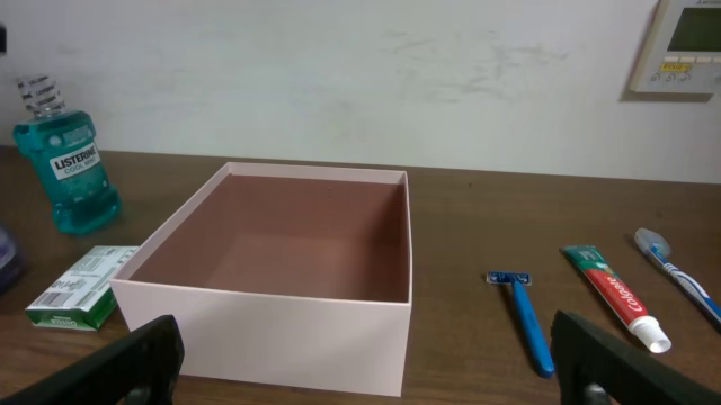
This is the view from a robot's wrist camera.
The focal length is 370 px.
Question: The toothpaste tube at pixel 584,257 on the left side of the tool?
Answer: no

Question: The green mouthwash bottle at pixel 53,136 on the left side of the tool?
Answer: yes

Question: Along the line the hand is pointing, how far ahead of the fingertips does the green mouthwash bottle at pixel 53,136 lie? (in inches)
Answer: ~12.0 in

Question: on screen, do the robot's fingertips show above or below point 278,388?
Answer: above

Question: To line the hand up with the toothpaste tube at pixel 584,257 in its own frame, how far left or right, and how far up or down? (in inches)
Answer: right: 9.5 in, then down: 5.7 in

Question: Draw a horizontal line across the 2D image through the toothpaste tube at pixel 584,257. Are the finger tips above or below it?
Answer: below

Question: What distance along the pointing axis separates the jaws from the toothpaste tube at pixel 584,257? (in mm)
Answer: ~261 mm

